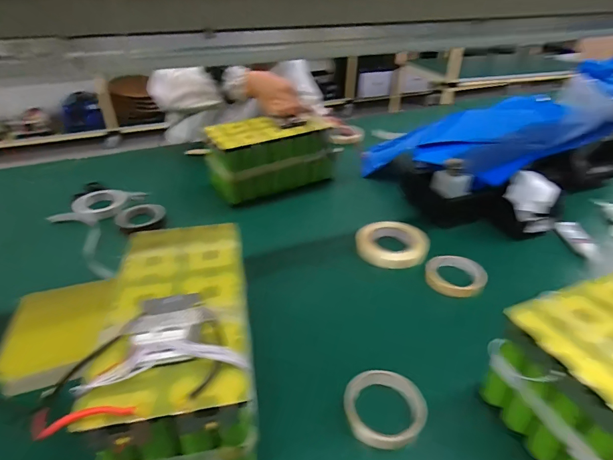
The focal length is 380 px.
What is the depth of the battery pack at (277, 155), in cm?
88.7
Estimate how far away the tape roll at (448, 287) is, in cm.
65.5
